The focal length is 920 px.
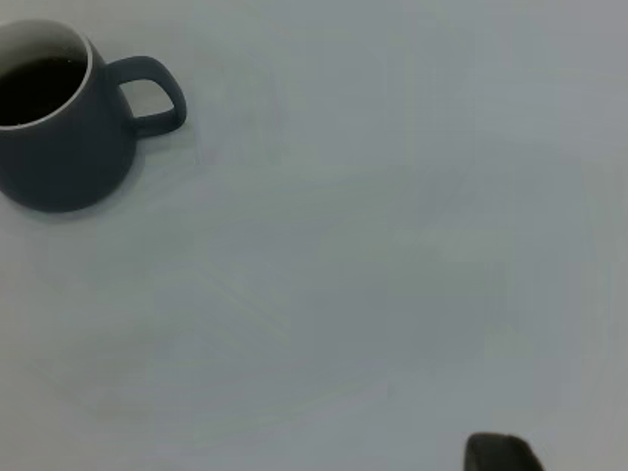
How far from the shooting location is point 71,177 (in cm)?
52.6

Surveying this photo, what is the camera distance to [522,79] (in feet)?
1.872

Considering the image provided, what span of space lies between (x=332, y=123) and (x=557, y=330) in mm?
181

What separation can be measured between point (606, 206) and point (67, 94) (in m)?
0.326

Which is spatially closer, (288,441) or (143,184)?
(288,441)

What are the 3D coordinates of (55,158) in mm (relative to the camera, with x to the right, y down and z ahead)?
(-145, -43, 512)

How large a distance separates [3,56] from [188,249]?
170 millimetres

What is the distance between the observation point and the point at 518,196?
0.532 meters

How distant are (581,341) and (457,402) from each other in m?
0.074

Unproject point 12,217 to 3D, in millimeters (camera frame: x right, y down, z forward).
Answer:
(-178, -11, 542)

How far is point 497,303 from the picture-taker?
50.2cm

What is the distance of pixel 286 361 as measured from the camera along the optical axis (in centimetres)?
49.2

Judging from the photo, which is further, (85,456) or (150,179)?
(150,179)

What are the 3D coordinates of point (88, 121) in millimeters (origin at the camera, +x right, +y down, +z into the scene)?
(-127, -64, 516)

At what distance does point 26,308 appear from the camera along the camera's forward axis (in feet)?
1.686

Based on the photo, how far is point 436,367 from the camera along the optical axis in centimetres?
48.6

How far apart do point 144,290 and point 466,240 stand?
18.4cm

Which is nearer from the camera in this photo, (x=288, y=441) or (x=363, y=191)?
(x=288, y=441)

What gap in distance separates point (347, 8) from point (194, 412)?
284mm

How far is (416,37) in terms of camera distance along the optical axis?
589 millimetres

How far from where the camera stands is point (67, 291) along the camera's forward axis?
0.517m
